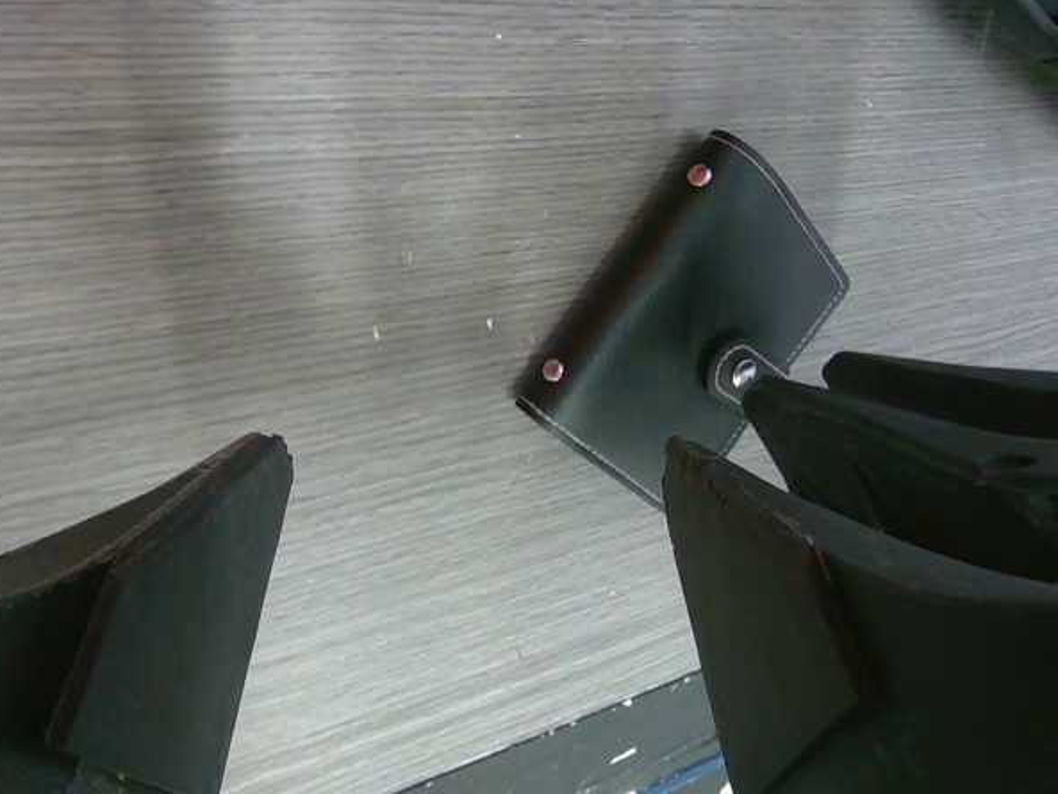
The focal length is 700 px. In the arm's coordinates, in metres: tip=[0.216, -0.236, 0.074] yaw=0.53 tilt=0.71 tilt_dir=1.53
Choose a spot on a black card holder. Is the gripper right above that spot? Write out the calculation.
Black card holder: pixel (707, 302)
Where the gripper would land: (387, 378)
Gap right in the image ≈ 0.101 m
Gap up in the image ≈ 0.018 m
Image right, in the arm's axes = (cos(yaw), sin(yaw)) = (cos(0.53), sin(0.53)) = (0.863, 0.506)
Image up, in the arm's axes = (-sin(yaw), cos(yaw)) = (-0.506, 0.863)
Move = gap right × image right + gap up × image up = 0.101 × (0.863, 0.506) + 0.018 × (-0.506, 0.863) = (0.078, 0.067) m
New position = tip + move = (0.216, -0.236) + (0.078, 0.067) = (0.294, -0.169) m
Length of the move = √(0.078² + 0.067²) = 0.103 m
Lined up (within 0.02 m)? 0.103 ≥ 0.02, so no
